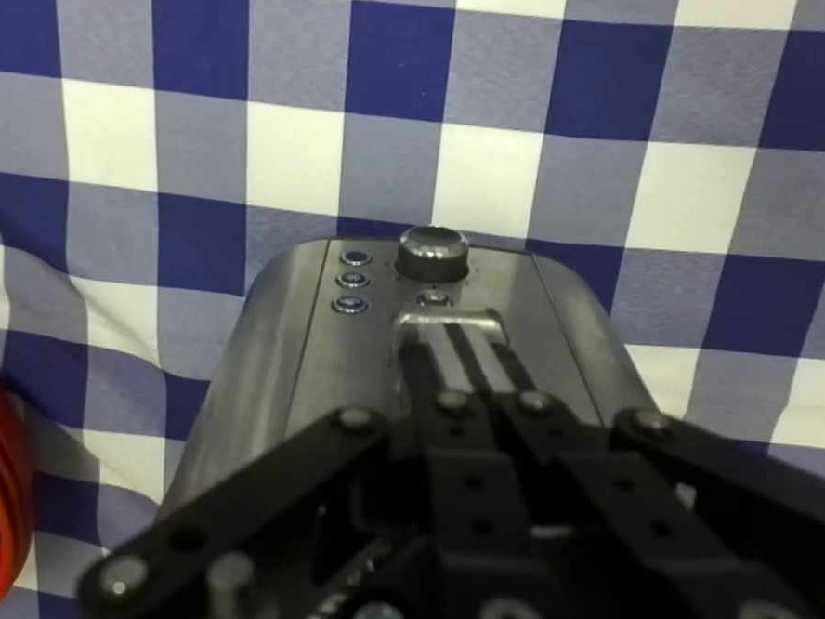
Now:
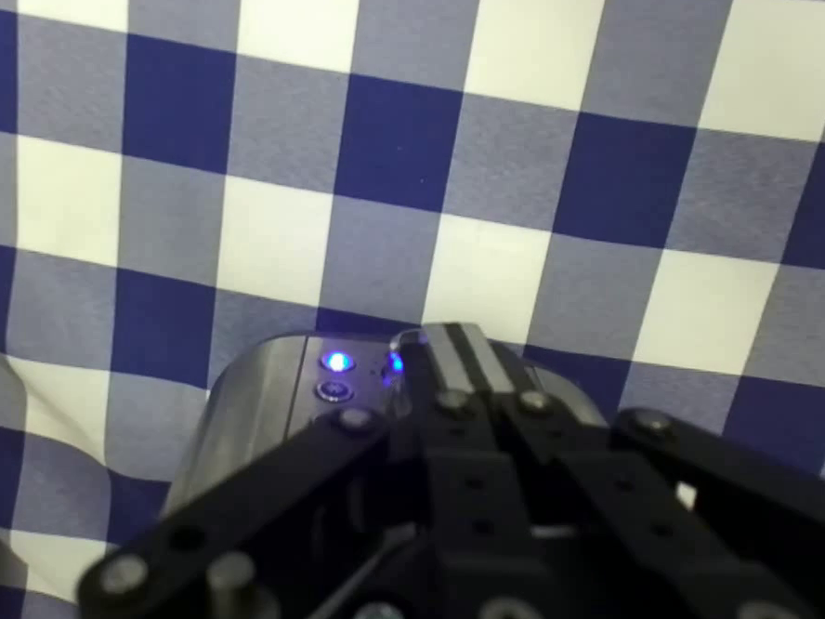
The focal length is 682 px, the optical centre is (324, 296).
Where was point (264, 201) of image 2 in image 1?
[283, 122]
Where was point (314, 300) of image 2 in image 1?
[334, 210]
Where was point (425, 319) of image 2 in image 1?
[434, 222]
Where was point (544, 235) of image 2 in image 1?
[538, 136]
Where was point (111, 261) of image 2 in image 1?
[153, 187]
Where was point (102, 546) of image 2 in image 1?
[162, 442]
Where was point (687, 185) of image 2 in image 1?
[667, 80]
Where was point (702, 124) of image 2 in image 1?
[678, 21]
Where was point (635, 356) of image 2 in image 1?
[628, 243]
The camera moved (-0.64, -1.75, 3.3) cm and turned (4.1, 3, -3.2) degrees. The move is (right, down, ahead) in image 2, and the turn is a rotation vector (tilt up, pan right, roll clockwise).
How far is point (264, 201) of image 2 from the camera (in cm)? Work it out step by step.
Same point in image 1: (283, 122)
Lens distortion: small
Without the rotation = (283, 122) rotated by (-4.1, -3, 3.2) degrees = (256, 170)
Shift in y = 170 - 201 = -31 px
Pixels from centre = 170 - 296 = -126 px
Depth = (focal length * move down - pixels from centre * move ahead) / shift = (682 * (-1.75) - (-126) * 3.3) / (-31) = (-1193.5 - (-415.8)) / (-31) = -777.7 / (-31) = 25.1 cm
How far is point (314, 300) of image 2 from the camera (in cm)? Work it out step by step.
Same point in image 1: (334, 210)
Lens distortion: small
Without the rotation = (334, 210) rotated by (-4.1, -3, 3.2) degrees = (302, 259)
Shift in y = 259 - 300 = -41 px
Pixels from centre = 259 - 296 = -37 px
Depth = (focal length * move down - pixels from centre * move ahead) / shift = (682 * (-1.75) - (-37) * 3.3) / (-41) = (-1193.5 - (-122.1)) / (-41) = -1071.4 / (-41) = 26.1 cm
